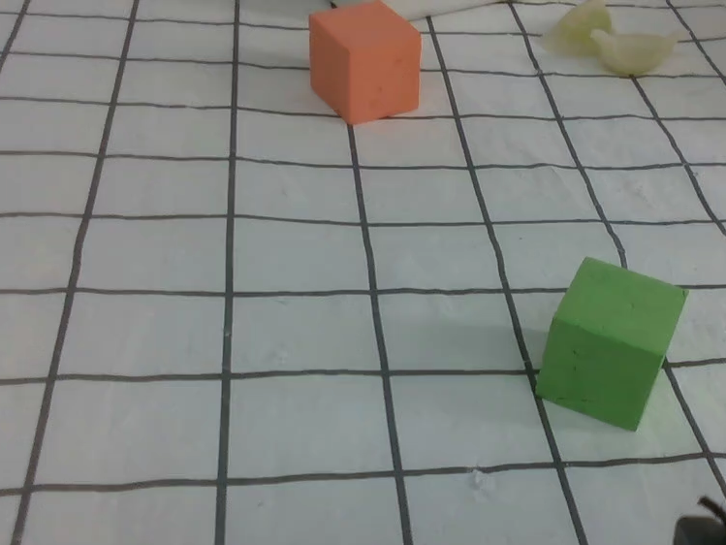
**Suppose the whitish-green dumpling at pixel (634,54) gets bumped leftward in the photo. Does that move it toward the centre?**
yes

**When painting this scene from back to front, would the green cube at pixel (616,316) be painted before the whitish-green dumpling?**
no

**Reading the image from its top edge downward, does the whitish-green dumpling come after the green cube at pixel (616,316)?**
no

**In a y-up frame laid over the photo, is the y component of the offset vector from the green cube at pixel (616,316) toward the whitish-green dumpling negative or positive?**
positive

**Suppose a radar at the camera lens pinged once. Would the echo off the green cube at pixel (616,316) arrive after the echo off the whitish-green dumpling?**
no

